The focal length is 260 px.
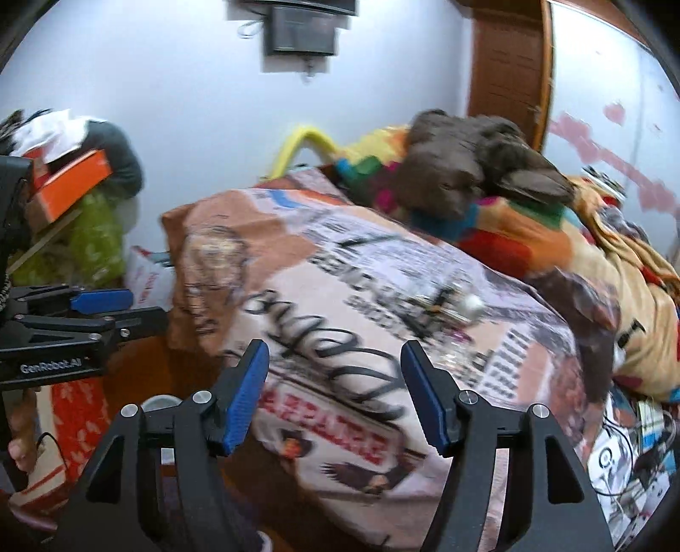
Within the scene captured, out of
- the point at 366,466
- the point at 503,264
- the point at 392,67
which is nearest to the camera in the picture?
the point at 366,466

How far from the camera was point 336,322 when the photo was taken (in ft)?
1.14

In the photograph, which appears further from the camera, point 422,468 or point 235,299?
point 235,299

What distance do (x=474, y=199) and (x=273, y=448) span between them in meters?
0.61

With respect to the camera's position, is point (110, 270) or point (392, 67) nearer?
point (110, 270)

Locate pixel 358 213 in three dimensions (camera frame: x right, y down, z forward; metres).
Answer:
(0.059, -0.154, 0.580)

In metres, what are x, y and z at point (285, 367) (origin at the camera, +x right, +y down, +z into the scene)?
(-0.064, 0.119, 0.344)

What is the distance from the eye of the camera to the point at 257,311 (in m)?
0.38

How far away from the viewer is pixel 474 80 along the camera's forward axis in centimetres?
183.9

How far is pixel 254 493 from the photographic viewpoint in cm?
49.9

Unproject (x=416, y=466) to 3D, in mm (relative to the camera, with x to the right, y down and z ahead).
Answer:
(88, 194, 215)

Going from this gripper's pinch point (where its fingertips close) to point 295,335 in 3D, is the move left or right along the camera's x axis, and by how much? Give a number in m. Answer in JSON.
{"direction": "left", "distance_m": 0.051}

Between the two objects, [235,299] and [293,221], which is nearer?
[235,299]

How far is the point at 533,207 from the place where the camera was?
44.8 cm

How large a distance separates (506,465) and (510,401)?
82 mm

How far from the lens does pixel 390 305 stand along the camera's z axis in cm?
36.7

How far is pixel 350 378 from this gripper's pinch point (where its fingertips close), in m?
0.18

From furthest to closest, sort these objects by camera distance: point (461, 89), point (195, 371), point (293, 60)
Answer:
point (461, 89), point (293, 60), point (195, 371)

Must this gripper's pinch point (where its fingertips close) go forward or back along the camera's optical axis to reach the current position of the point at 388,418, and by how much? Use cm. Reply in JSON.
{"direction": "forward", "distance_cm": 11.8}

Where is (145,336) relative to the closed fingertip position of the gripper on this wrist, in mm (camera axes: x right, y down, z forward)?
(-120, -2, 4)

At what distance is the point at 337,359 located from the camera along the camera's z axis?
304 millimetres

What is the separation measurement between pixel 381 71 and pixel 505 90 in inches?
58.74

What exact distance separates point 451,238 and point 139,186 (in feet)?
3.71

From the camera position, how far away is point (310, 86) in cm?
116.5

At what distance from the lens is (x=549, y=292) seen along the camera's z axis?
0.39 metres

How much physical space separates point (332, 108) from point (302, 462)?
1662mm

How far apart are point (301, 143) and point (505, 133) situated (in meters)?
1.12
